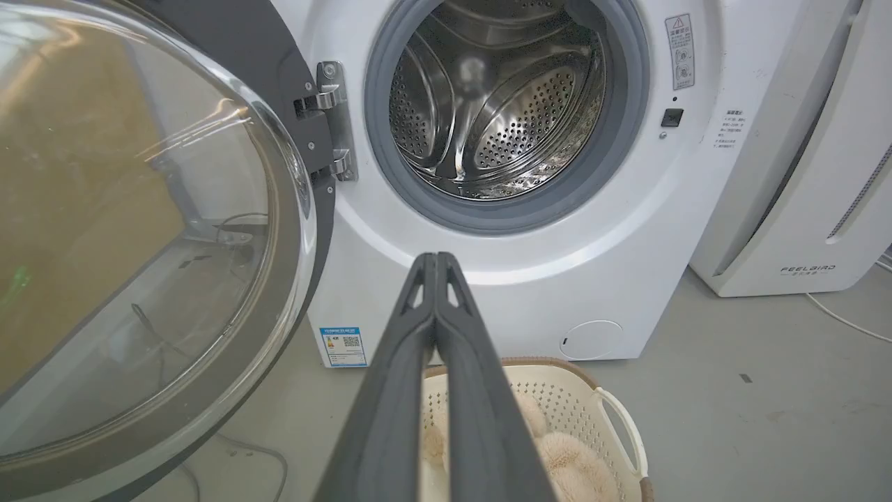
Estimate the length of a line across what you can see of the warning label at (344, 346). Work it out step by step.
Physical size: about 6.6 cm
Opposite edges: (325, 347), (362, 346)
Size in pixels = sqrt((362 - 325)^2 + (347 - 346)^2) = 37 px
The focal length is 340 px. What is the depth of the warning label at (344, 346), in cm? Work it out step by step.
Depth = focal length * physical size / size in pixels = 340 * 6.6 / 37 = 60.6 cm
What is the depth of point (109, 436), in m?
0.245
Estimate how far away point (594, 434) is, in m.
0.452
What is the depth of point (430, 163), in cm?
82.0
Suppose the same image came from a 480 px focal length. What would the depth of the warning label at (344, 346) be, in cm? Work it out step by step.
Depth = focal length * physical size / size in pixels = 480 * 6.6 / 37 = 85.6 cm
